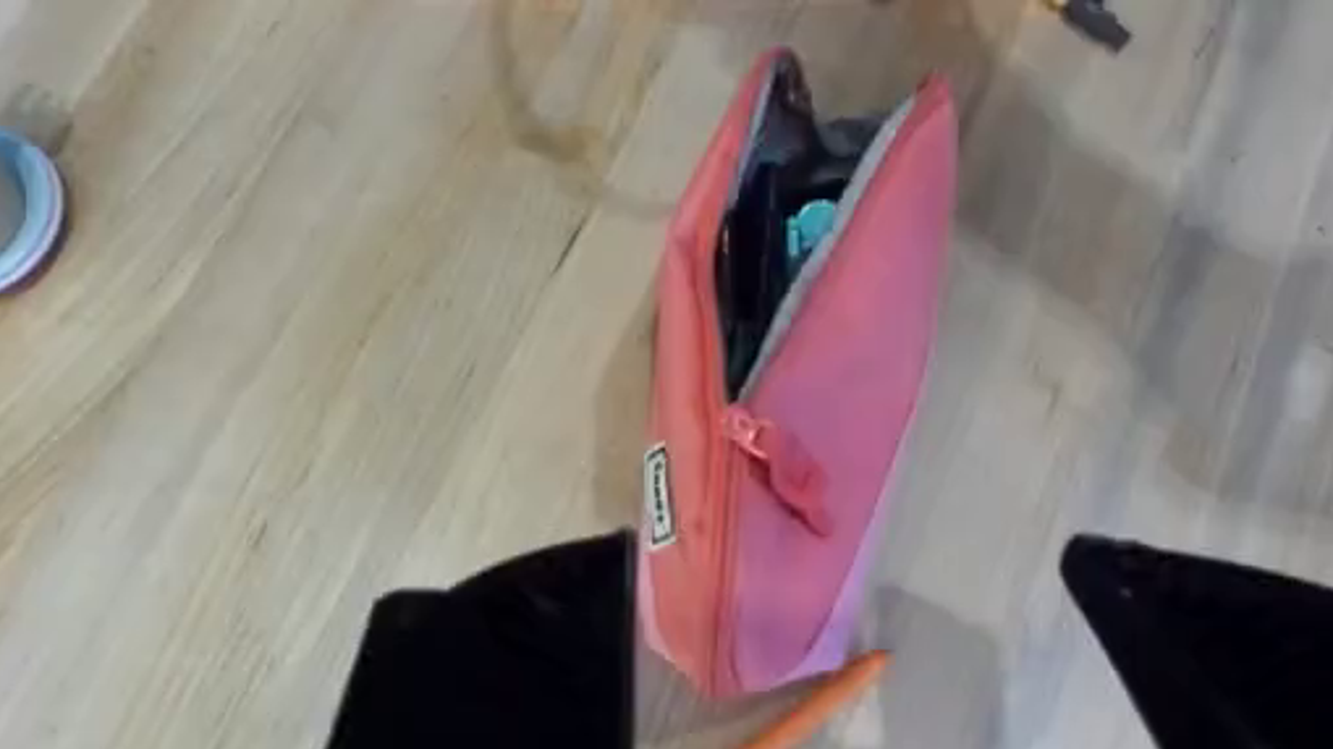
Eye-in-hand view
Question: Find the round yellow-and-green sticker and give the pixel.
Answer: I don't see any round yellow-and-green sticker in this image.

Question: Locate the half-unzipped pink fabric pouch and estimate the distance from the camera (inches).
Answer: (x=815, y=394), 12.4 inches

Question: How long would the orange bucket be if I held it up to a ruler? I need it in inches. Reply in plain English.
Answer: I don't see an orange bucket.

